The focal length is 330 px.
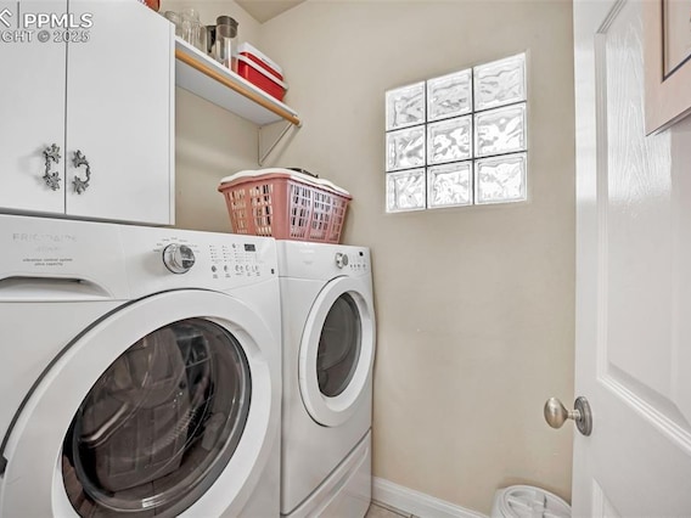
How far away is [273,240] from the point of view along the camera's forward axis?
39.5 inches

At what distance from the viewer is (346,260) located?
4.23ft

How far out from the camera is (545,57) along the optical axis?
1243mm

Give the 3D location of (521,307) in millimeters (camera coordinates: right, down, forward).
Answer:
(656, 181, 1271)

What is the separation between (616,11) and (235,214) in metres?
1.20

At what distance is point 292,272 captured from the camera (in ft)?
3.36

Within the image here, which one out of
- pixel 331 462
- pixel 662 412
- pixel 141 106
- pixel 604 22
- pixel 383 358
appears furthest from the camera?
pixel 383 358

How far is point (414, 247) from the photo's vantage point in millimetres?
1468

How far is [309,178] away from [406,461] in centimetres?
130

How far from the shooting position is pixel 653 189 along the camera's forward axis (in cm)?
44

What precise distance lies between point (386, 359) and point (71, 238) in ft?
4.18

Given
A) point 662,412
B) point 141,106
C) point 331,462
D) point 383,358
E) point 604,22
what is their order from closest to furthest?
point 662,412 < point 604,22 < point 141,106 < point 331,462 < point 383,358

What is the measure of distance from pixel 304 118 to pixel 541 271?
1335 millimetres

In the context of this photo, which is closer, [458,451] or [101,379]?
[101,379]

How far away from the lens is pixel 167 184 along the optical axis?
1.05m

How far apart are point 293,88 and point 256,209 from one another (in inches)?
36.8

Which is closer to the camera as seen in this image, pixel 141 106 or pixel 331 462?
pixel 141 106

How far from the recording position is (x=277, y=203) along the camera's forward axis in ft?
3.90

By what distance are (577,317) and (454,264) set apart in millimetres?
701

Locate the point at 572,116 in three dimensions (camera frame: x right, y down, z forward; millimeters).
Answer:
(790, -500, 1193)

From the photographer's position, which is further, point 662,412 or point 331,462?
point 331,462

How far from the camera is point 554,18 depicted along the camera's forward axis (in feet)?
4.02

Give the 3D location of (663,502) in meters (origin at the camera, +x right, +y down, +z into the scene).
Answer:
(0.37, 0.28, 0.40)
